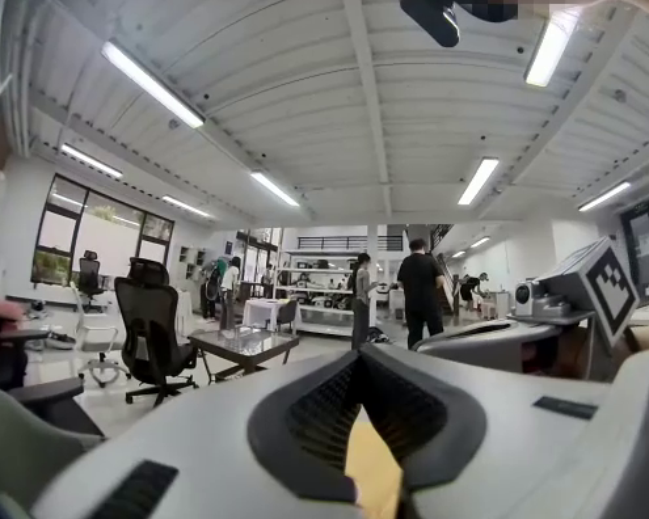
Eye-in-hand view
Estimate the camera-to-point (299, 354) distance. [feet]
8.7ft

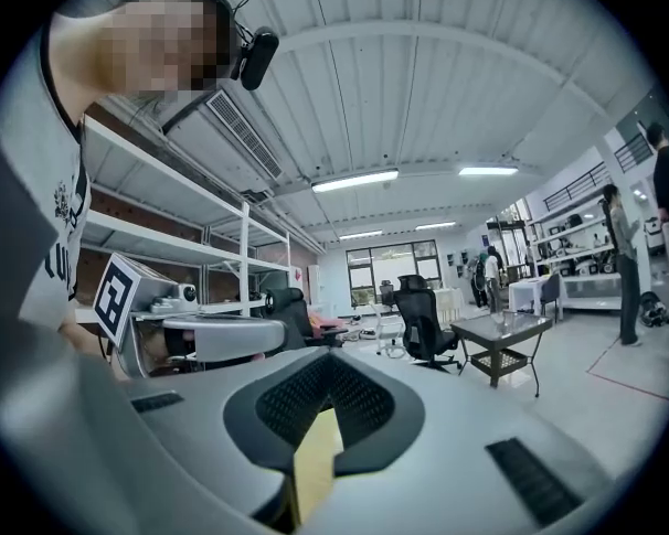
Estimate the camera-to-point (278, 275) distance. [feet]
7.5ft

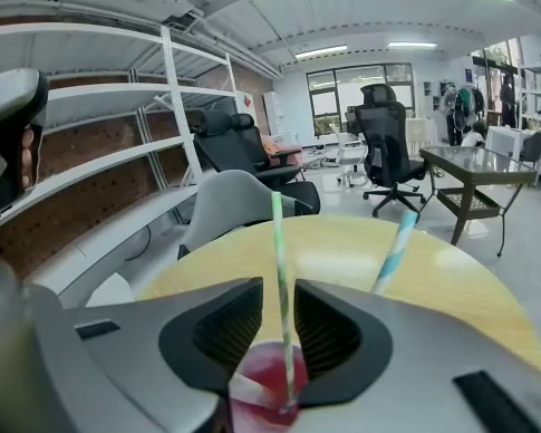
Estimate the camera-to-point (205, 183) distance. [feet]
2.3ft

